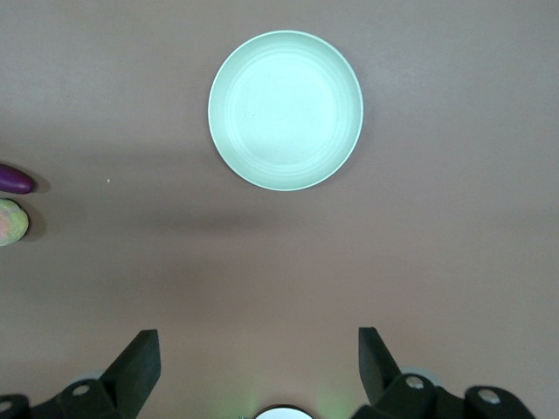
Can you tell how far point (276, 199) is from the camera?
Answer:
54.7 cm.
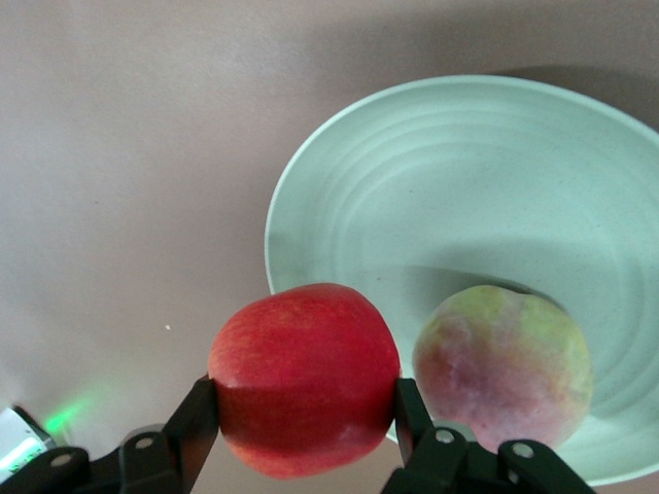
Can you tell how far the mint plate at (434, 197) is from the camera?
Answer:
20.0 cm.
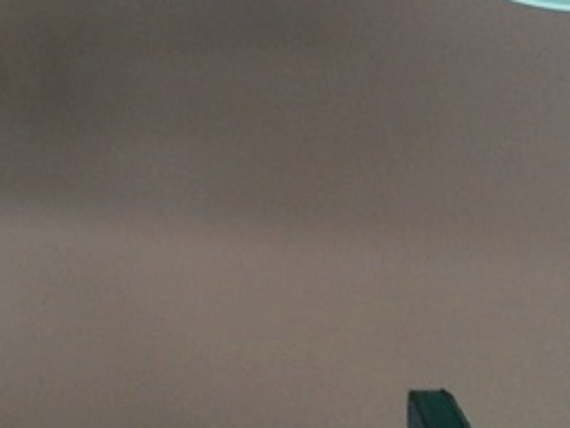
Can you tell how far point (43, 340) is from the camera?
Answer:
64.9 cm.
